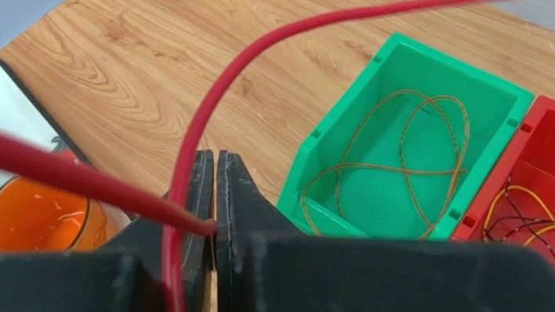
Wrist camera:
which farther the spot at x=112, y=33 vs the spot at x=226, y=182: the spot at x=112, y=33
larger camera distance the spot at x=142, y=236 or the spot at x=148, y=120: the spot at x=148, y=120
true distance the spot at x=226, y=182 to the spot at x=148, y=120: 41.9 centimetres
